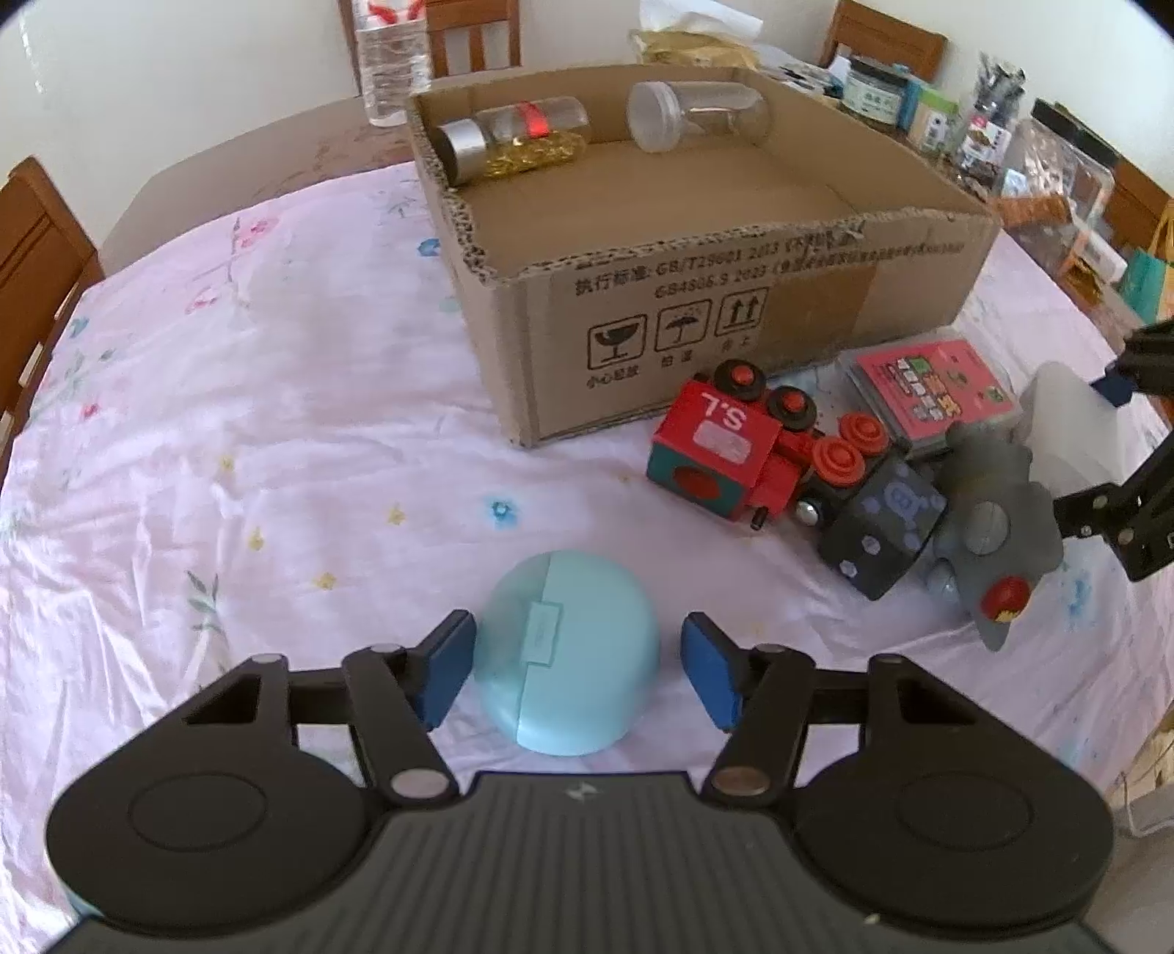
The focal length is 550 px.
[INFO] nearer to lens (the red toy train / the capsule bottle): the red toy train
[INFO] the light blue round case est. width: 0.047 m
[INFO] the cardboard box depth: 0.172 m
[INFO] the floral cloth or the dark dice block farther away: the floral cloth
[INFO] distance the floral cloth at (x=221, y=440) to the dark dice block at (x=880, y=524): 0.248 m
